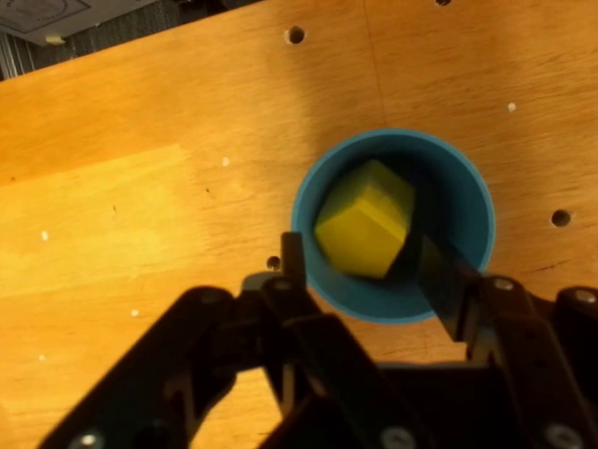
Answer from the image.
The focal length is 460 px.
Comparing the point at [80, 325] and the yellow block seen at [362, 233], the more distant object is the point at [80, 325].
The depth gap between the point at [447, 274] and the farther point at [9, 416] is 20.8 centimeters.
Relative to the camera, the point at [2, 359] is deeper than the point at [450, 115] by 8.5 centimeters.
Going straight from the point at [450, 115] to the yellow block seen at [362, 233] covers 10.6 centimeters.
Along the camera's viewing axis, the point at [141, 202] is 31.1 centimeters out.
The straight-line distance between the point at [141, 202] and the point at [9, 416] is 21.0 centimeters.
